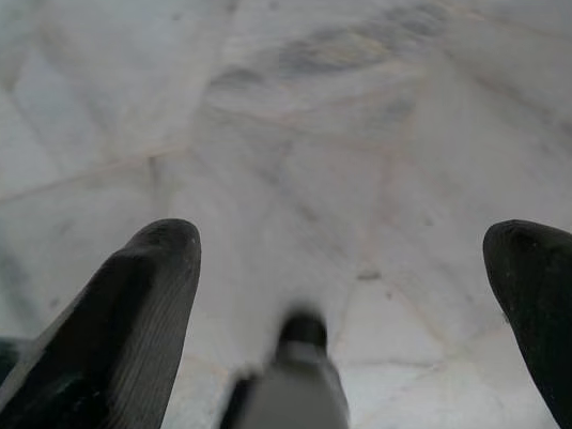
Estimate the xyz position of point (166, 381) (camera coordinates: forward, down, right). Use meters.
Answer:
(0.082, 0.032, -0.023)

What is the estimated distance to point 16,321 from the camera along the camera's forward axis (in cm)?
69.0

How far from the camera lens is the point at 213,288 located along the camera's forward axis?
66.4cm

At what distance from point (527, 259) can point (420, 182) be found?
0.612 m

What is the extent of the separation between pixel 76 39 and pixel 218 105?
13.23 inches

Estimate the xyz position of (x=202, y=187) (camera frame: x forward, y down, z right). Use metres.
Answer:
(0.685, -0.043, -0.134)

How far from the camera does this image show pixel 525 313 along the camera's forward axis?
0.288 feet

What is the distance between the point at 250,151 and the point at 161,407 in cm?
61.9

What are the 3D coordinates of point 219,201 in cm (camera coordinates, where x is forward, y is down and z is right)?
(67.9, -2.1, -10.6)

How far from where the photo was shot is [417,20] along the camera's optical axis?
0.700 metres

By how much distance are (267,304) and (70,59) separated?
0.584 m

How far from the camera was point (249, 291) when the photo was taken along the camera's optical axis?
661 millimetres

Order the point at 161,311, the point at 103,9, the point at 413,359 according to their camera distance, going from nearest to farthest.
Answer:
the point at 161,311
the point at 413,359
the point at 103,9

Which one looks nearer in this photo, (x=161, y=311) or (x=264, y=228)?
(x=161, y=311)

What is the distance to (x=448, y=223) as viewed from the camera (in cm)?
67.3

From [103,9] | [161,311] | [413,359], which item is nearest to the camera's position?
[161,311]

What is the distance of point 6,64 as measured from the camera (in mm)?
805

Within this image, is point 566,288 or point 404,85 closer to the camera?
point 566,288

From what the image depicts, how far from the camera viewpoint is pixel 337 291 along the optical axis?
2.159 ft

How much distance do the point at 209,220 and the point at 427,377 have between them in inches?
15.82

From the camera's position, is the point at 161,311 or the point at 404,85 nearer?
the point at 161,311

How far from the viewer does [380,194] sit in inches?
26.37

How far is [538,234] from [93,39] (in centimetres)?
88.5
